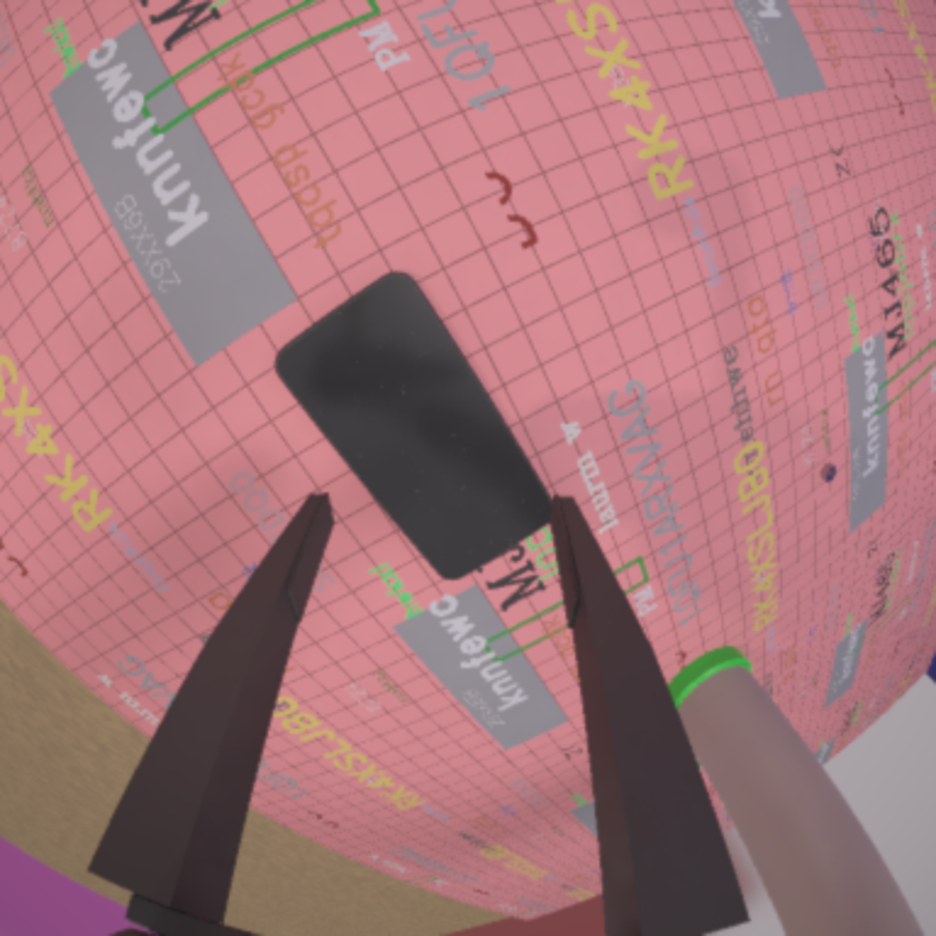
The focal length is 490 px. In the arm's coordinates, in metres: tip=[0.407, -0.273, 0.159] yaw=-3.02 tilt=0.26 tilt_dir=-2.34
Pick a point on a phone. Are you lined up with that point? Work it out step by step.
Phone: pixel (415, 425)
Going straight down, the gripper lands at: (414, 421)
Offset right in the image ≈ 0.001 m
Offset up in the image ≈ -0.002 m
Image right, in the arm's axes = (cos(yaw), sin(yaw)) = (cos(-3.02), sin(-3.02)) = (-0.993, -0.121)
Image up, in the arm's axes = (-sin(yaw), cos(yaw)) = (0.121, -0.993)
Move = offset right × image right + offset up × image up = 0.001 × (-0.993, -0.121) + (-0.002) × (0.121, -0.993) = (-0.001, 0.002) m
New position = tip + move = (0.407, -0.273) + (-0.001, 0.002) = (0.406, -0.271) m
Distance to move = √((-0.001)² + 0.002²) = 0.002 m
Lined up (within 0.02 m)? 0.002 < 0.02, so yes
